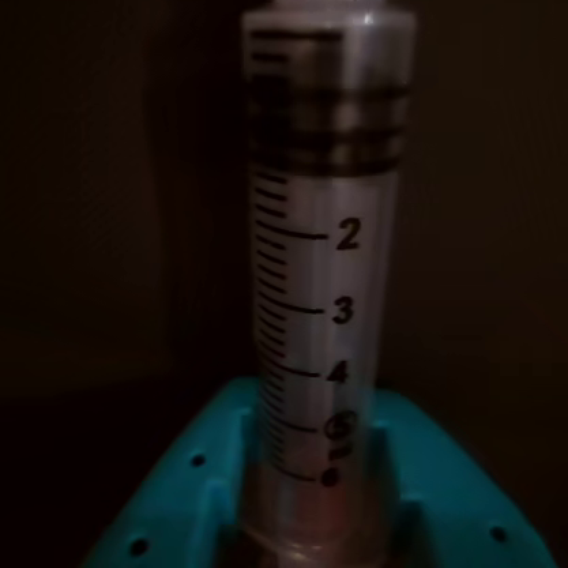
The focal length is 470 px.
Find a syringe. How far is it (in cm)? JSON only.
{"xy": [326, 51], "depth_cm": 7.0}
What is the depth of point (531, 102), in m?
0.098
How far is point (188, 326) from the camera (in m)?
0.119
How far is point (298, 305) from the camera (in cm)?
8.8
